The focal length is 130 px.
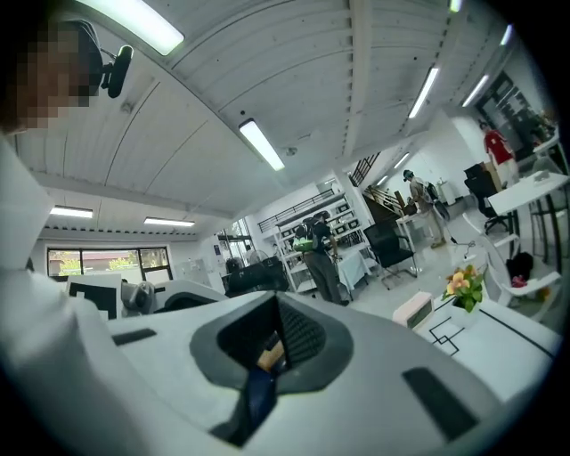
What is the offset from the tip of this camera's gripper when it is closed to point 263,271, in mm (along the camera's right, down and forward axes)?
(-106, 289, 905)

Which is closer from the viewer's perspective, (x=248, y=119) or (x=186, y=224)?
(x=248, y=119)

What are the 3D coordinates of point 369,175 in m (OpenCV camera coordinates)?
(3.309, -1.860, 4.153)

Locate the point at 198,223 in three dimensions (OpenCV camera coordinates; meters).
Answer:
(-2.415, -0.125, 3.750)

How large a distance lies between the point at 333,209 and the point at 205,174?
9.163 ft

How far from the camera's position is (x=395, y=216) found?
150.42 inches

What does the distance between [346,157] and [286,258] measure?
10.100 ft

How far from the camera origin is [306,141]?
2.229 metres

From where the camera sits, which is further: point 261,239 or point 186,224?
point 261,239

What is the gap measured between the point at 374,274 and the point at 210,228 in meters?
4.641

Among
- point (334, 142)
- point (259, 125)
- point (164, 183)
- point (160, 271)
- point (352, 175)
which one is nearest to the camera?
point (259, 125)

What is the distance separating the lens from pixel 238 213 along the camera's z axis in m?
3.988

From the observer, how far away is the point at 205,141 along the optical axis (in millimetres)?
1526

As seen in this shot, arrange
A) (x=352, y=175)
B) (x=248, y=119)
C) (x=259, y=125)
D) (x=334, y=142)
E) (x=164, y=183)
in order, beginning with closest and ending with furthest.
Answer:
(x=248, y=119), (x=259, y=125), (x=164, y=183), (x=334, y=142), (x=352, y=175)

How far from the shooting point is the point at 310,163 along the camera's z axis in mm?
3047

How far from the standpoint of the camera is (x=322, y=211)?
3.033 metres

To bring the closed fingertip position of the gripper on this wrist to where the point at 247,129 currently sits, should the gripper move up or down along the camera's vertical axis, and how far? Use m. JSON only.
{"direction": "up", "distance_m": 1.147}

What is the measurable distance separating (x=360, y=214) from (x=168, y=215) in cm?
453.2

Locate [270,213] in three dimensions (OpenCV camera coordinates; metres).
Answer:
(-0.266, -0.495, 4.757)

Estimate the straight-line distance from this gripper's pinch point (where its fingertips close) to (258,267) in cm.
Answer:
97.1

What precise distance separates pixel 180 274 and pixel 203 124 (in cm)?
387.8

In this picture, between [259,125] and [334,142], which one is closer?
[259,125]

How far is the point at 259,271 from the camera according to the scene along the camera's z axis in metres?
1.013

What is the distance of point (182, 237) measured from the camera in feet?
12.767

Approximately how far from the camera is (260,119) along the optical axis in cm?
155.5

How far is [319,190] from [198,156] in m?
3.954

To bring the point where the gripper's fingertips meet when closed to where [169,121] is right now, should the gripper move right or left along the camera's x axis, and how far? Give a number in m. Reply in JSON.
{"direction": "left", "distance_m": 1.216}
